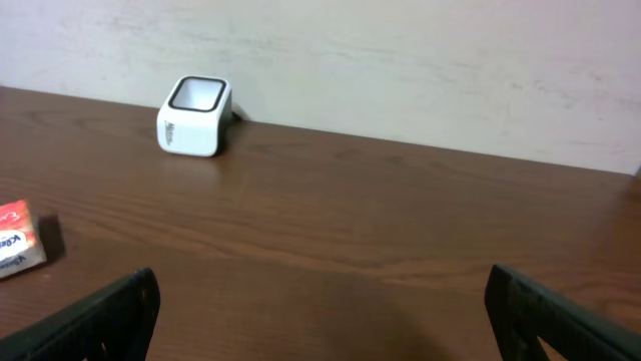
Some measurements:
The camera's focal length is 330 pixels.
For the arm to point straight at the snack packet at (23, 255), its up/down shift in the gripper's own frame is 3.9 inches down.
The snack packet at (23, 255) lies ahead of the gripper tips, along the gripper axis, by 5.7 inches.
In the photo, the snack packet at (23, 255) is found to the left of the gripper.
